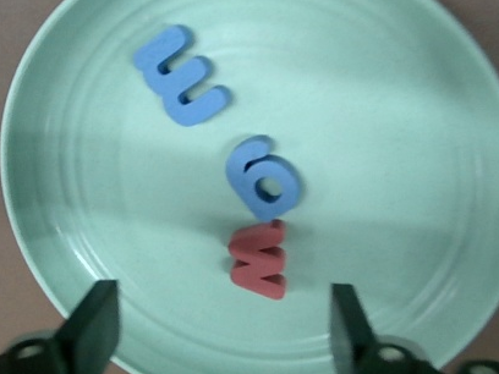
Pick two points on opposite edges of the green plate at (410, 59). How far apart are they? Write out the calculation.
True span: about 19.8 cm
Edge pixels: (26, 260), (498, 78)
Apparent span = sqrt((498 - 26)^2 + (260 - 78)^2) = 506 px
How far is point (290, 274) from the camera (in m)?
0.211
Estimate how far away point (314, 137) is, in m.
0.191
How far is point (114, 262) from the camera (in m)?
0.222
